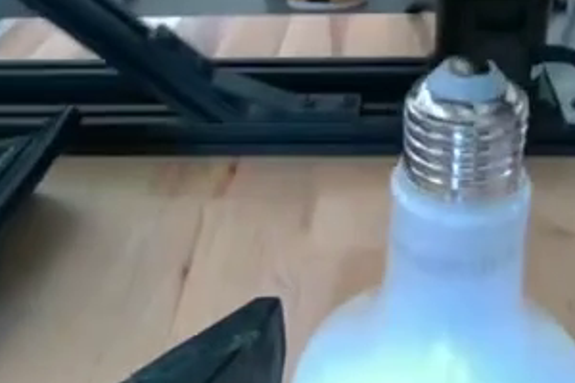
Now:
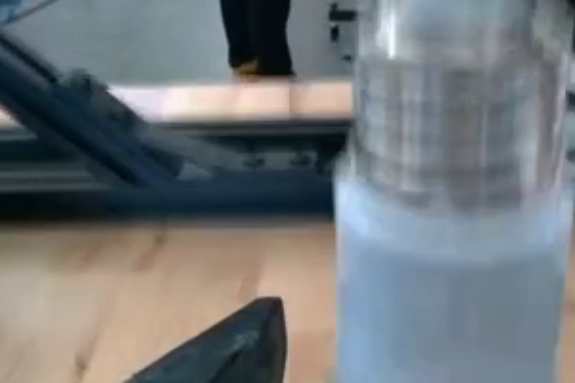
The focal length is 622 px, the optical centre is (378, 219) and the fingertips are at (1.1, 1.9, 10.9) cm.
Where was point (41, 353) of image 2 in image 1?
[153, 261]
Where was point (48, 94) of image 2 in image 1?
[140, 48]
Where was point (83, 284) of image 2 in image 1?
[176, 205]
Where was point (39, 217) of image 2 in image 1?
[134, 144]
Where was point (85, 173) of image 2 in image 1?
[166, 106]
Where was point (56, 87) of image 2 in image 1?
[147, 41]
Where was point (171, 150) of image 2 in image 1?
[239, 93]
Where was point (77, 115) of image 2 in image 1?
[164, 65]
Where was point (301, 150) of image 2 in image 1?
[348, 93]
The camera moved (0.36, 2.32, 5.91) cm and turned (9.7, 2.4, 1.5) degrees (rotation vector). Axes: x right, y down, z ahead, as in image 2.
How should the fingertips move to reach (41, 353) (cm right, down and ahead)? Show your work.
Same point in image 1: (153, 261)
Lens distortion: small
Without the rotation = (153, 261) rotated by (-9.7, -2.4, -1.5) degrees = (119, 377)
Disparity in x = 119 - 41 = 78 px
Pixels from centre = 119 - 378 = -259 px
Depth = (focal length · move right - pixels from centre · move ahead) / disparity = (622 · 0.36 - (-259) · 5.91) / 78 = (223.92 - (-1530.69)) / 78 = 1754.61 / 78 = 22.5 cm
Right of the camera ≈ -12.4 cm
Down from the camera ≈ 4.9 cm
Offset = (right, down, depth) - fingertips = (-12.4, 4.9, 22.5) - (1.1, 1.9, 10.9) = (-13.5, 3.0, 11.6) cm
Is that point where the fingertips would close? no
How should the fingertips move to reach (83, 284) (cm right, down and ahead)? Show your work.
Same point in image 1: (176, 205)
Lens distortion: small
Without the rotation = (176, 205) rotated by (-9.7, -2.4, -1.5) degrees = (145, 317)
Disparity in x = 145 - 83 = 62 px
Pixels from centre = 145 - 378 = -233 px
Depth = (focal length · move right - pixels from centre · move ahead) / disparity = (622 · 0.36 - (-233) · 5.91) / 62 = (223.92 - (-1377.03)) / 62 = 1600.95 / 62 = 25.8 cm
Right of the camera = (x - centre x) · depth / focal length = (83 - 378) · 25.8 / 622 = -12.2 cm
Down from the camera = (y - centre y) · depth / focal length = (284 - 219) · 25.8 / 622 = 2.7 cm
Offset = (right, down, depth) - fingertips = (-12.2, 2.7, 25.8) - (1.1, 1.9, 10.9) = (-13.3, 0.8, 14.9) cm
Is that point where the fingertips would close? no
